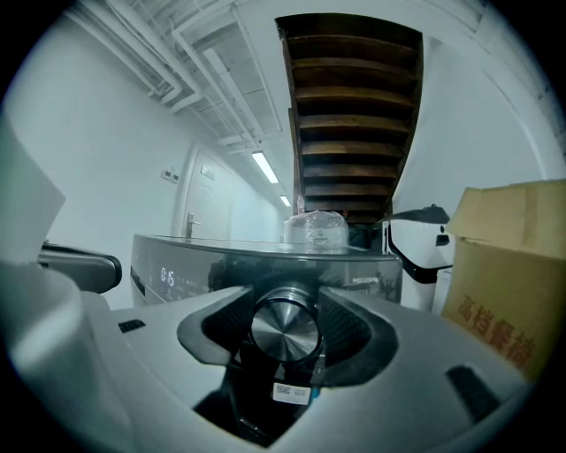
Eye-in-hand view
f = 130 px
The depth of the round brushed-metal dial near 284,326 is 3 inches.
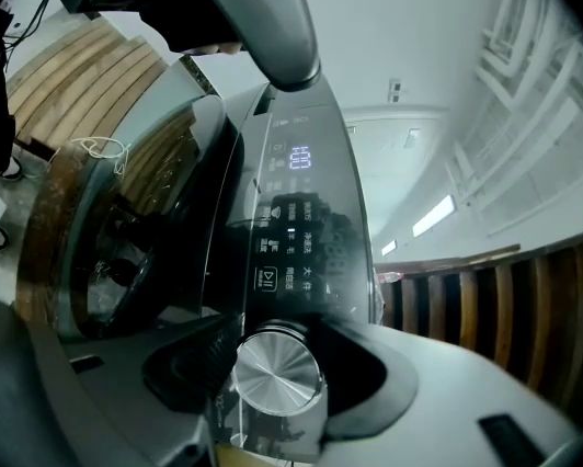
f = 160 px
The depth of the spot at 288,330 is 4 inches.
